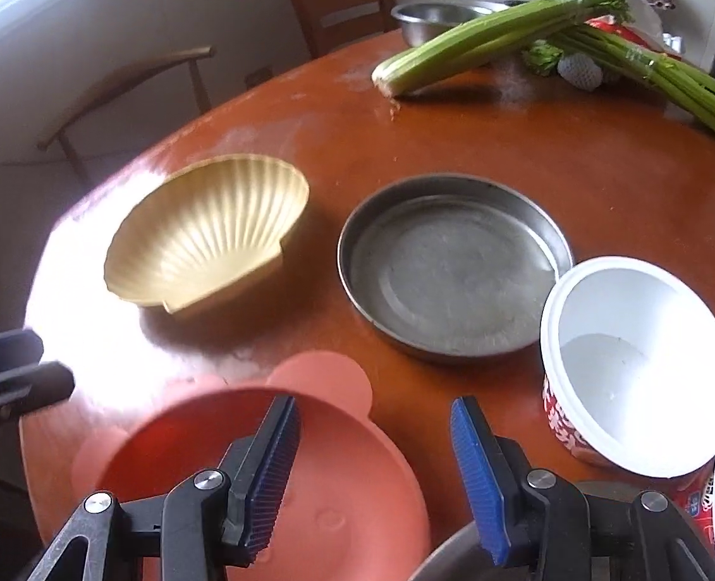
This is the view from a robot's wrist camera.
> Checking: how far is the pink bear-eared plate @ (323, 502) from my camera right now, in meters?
0.149 meters
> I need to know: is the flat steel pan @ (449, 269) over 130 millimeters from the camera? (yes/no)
Yes
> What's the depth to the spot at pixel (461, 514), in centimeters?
14.8 centimeters
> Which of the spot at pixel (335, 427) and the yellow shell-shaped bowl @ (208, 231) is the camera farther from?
The yellow shell-shaped bowl @ (208, 231)
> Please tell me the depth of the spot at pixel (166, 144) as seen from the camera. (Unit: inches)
14.9 inches
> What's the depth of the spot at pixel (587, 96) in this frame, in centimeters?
39.3 centimeters
